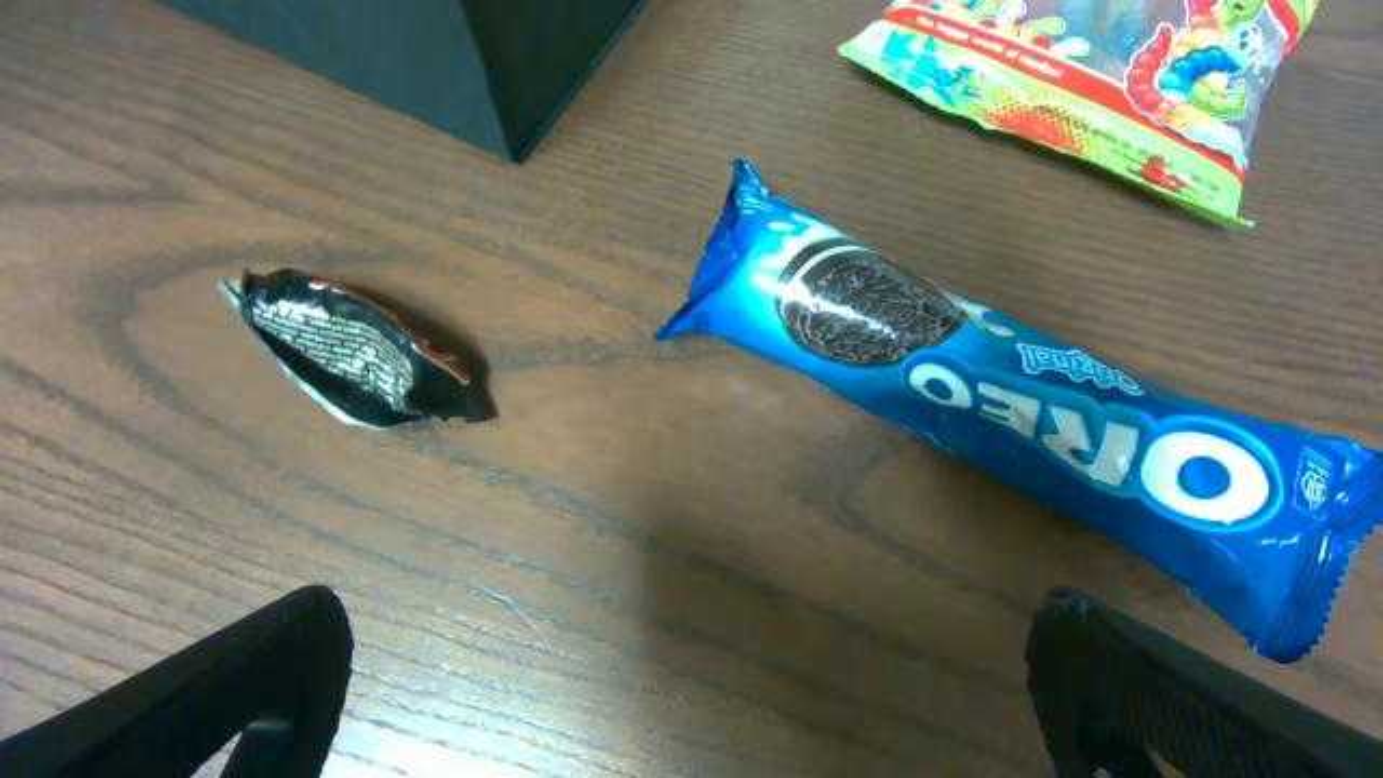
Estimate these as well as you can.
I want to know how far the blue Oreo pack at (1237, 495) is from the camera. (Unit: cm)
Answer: Approximately 16.2 centimeters
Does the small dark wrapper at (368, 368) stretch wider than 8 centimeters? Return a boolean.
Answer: False
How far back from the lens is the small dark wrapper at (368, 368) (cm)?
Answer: Approximately 19.0 centimeters
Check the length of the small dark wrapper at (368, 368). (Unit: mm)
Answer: Approximately 83 millimeters
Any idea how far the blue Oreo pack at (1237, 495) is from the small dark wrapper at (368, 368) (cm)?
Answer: Approximately 21.9 centimeters
